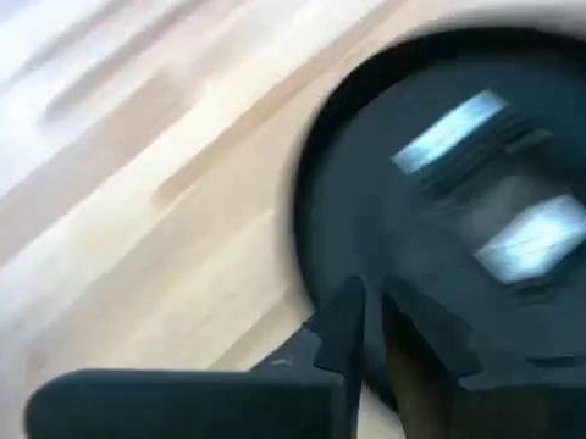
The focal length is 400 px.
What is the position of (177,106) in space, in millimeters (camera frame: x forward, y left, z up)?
(261, 74, 73)

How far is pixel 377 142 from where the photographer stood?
0.700 ft

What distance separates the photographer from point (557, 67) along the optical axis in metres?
0.202

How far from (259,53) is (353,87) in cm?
7.7

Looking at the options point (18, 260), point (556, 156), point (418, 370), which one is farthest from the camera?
point (18, 260)

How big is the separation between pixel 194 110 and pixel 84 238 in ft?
0.334

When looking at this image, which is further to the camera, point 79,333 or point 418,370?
point 79,333

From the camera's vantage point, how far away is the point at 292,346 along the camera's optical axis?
0.064 metres

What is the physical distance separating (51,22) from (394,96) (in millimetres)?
260

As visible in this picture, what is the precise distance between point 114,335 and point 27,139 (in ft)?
0.488

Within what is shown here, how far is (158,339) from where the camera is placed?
0.700 ft

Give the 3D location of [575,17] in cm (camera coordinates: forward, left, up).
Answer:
(22.1, -16.8, 12.0)

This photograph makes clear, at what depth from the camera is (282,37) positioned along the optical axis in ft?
0.865

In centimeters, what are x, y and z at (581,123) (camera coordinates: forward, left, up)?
(18.7, -14.6, 4.8)

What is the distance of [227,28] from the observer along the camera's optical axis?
0.903 ft

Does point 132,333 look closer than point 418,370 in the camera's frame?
No

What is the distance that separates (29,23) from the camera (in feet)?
1.008

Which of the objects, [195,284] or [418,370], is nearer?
[418,370]

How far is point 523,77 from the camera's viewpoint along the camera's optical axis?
20.7 cm

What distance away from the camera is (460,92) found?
0.212m

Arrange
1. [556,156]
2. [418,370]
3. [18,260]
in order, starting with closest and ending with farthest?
[418,370] → [556,156] → [18,260]

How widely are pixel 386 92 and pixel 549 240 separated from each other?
0.116 meters

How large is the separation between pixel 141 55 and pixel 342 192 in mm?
178
